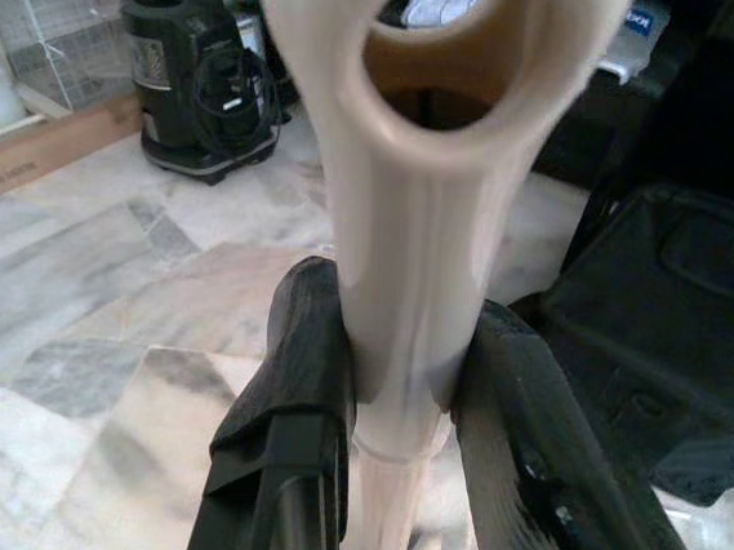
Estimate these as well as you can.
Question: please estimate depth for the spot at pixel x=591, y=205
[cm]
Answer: About 102.5 cm from the camera.

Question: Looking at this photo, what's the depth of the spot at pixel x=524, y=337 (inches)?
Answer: It's about 3.1 in away.

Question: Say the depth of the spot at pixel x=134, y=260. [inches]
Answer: About 46.1 in from the camera.

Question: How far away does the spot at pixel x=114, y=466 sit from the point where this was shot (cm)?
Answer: Approximately 84.1 cm.

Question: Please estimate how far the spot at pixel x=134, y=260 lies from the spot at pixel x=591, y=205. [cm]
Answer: approx 96.5 cm

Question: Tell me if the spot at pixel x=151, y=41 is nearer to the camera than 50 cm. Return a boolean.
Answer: False

